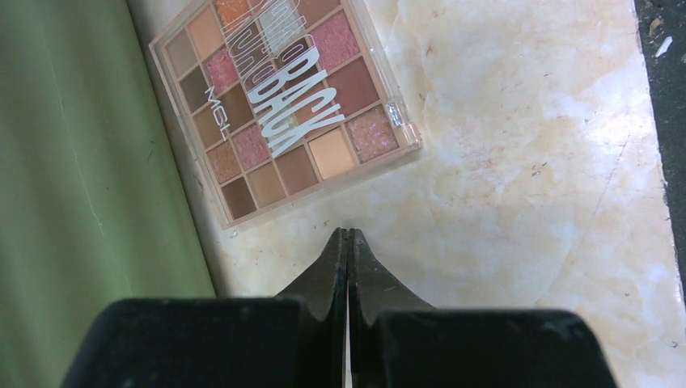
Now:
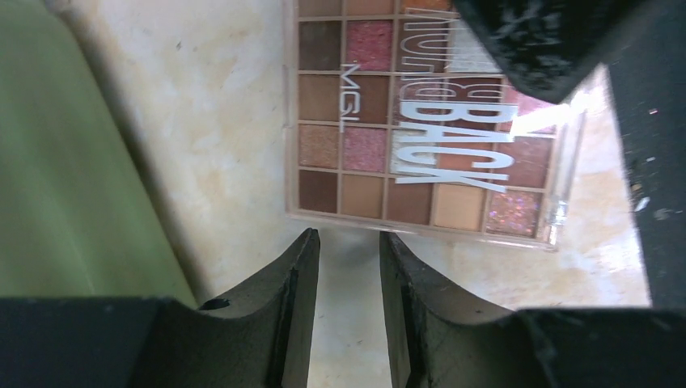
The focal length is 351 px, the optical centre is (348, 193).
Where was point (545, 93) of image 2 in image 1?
moved
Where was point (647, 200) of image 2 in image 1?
[670, 37]
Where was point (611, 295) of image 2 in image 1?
[608, 150]
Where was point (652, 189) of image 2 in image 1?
[678, 22]
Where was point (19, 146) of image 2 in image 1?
out of view
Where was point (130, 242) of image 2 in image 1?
[114, 87]
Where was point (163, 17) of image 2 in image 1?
out of view
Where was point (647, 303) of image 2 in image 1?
[656, 158]
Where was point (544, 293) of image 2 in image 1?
[526, 152]
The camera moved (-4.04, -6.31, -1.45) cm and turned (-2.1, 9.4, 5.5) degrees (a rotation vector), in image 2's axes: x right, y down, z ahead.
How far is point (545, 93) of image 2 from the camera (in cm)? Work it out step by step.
In image 1: it moved, so can't triangulate
Depth ≈ 8.1 cm
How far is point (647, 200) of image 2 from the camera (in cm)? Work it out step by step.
In image 1: (670, 37)
Lens distortion: small
Without the rotation = (670, 37) rotated by (2.1, -9.4, -5.5) degrees = (567, 16)
Parallax in y = 16 − 200 = -184 px
Pixels from centre = 16 − 193 = -177 px
Depth = (focal length × move down − pixels from centre × move ahead) ÷ parallax = (351 × (-6.31) − (-177) × (-1.45)) ÷ (-184) = (-2214.81 − 256.65) ÷ (-184) = -2471.46 ÷ (-184) = 13.4 cm
